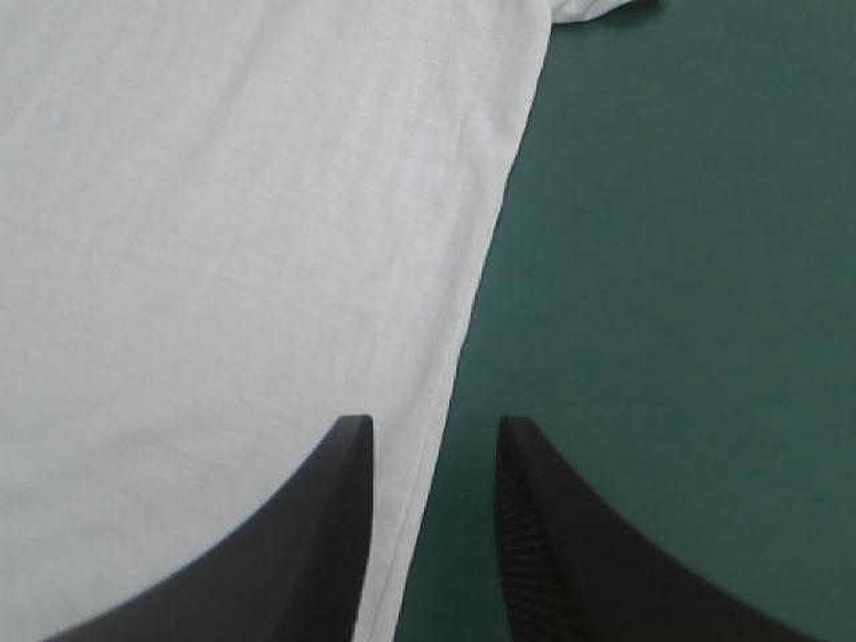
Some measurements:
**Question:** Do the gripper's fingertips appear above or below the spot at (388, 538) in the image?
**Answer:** above

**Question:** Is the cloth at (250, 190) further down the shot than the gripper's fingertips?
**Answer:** no

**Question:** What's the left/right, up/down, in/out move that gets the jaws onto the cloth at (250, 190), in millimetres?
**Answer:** 83 mm left / 8 mm up / 199 mm forward

